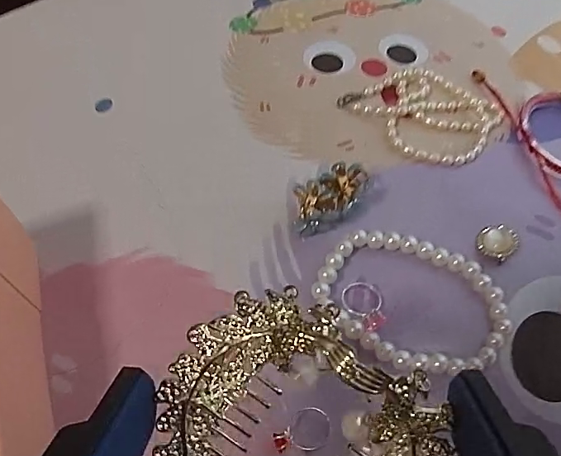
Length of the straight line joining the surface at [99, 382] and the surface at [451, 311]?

approx 0.150 meters

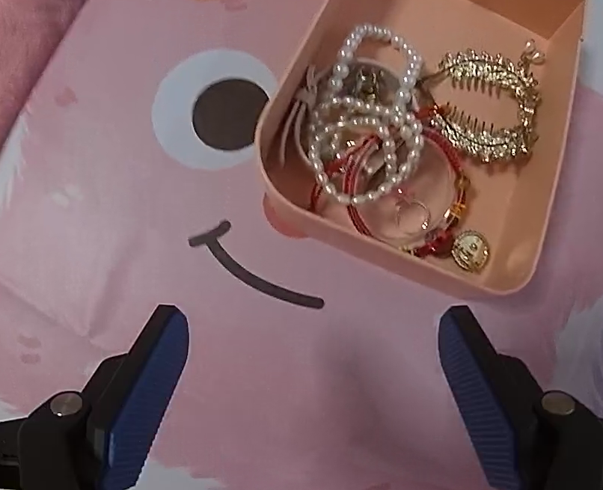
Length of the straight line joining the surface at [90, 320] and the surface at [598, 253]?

approx 0.278 meters

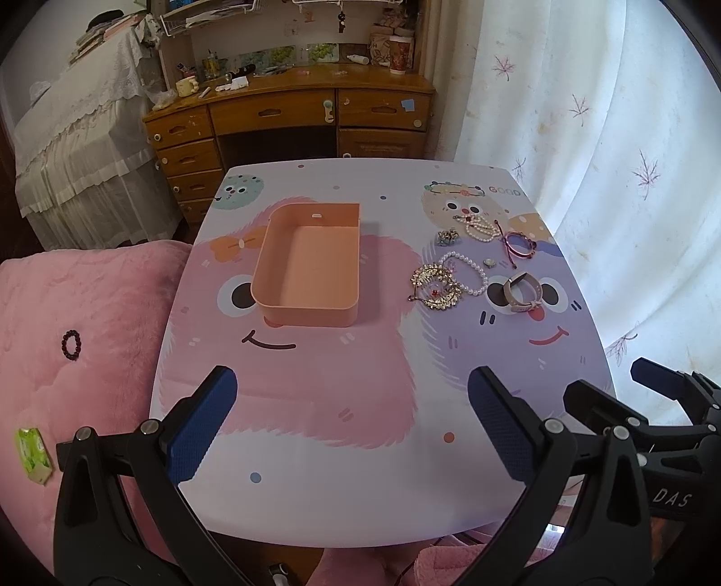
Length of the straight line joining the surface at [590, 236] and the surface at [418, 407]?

approx 0.397 meters

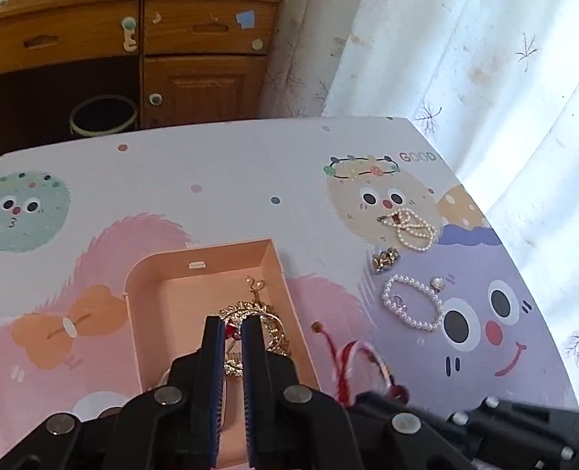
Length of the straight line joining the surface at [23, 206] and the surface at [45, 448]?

approx 0.365 meters

